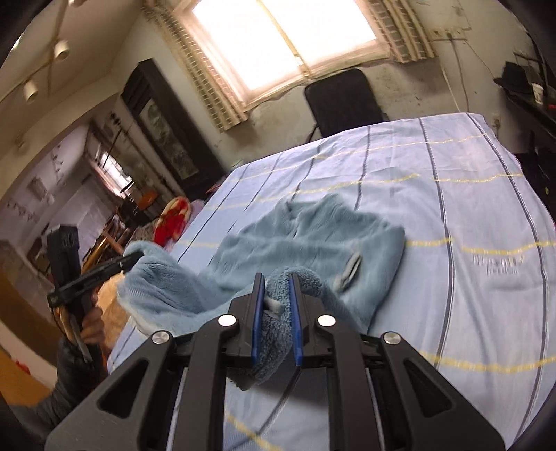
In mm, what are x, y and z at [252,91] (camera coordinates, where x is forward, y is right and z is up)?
(1414, -183, 1061)

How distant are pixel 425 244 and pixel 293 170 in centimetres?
44.3

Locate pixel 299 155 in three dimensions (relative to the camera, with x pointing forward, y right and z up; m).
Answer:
(0.663, 0.077, 0.231)

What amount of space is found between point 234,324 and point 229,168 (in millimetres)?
2055

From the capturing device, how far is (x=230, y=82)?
1333 mm

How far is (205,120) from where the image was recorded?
65.42 inches

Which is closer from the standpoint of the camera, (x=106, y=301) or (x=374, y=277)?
(x=374, y=277)

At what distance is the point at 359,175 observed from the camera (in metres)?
0.437

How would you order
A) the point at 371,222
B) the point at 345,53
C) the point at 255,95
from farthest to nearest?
the point at 255,95, the point at 345,53, the point at 371,222

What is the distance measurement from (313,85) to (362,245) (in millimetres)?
1269

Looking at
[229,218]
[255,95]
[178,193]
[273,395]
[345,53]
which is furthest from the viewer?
[178,193]

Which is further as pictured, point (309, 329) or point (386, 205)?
point (386, 205)

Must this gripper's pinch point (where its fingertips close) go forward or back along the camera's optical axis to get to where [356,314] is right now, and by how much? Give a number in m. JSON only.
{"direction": "forward", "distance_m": 0.076}

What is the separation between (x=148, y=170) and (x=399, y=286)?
106.32 inches

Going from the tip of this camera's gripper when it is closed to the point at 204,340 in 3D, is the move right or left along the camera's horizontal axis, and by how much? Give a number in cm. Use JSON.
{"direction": "left", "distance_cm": 2.6}

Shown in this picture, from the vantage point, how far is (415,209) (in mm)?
293

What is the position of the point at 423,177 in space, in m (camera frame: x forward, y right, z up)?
(0.325, 0.278, 0.095)

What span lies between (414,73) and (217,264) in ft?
4.595

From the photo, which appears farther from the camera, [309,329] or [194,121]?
[194,121]

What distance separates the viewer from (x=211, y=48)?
45.05 inches

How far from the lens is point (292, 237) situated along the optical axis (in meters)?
0.391

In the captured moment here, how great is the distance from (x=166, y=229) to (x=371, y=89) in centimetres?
180.6

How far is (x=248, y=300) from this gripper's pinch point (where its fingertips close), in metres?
0.040

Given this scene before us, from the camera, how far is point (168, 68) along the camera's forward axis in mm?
1317

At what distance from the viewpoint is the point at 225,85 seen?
1.287m

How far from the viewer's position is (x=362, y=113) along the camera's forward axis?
111.2 cm

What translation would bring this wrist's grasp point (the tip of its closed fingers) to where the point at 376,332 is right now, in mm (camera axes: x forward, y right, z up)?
(78, 117, -87)
